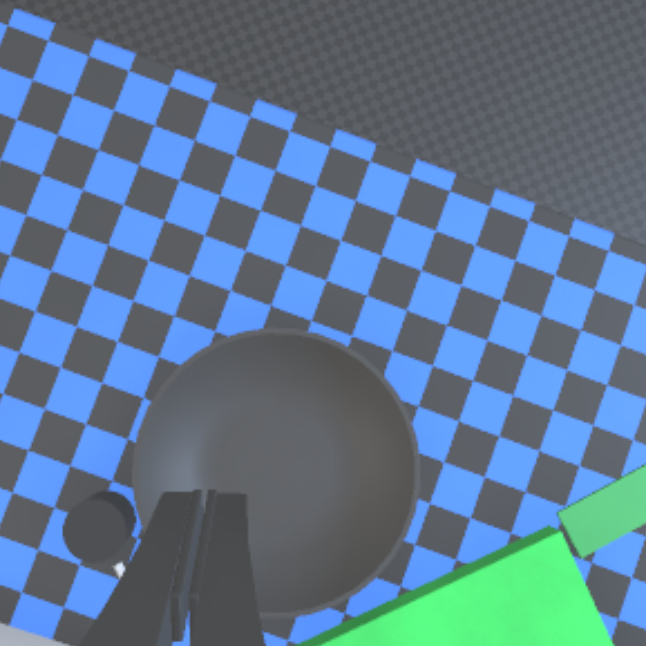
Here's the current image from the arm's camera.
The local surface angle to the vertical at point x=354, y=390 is 44°.
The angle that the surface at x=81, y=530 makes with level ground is 0°.
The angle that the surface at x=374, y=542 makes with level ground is 52°.
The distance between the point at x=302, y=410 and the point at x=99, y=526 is 0.127 m.
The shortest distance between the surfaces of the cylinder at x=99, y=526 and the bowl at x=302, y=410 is 0.007 m.
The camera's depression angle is 84°.
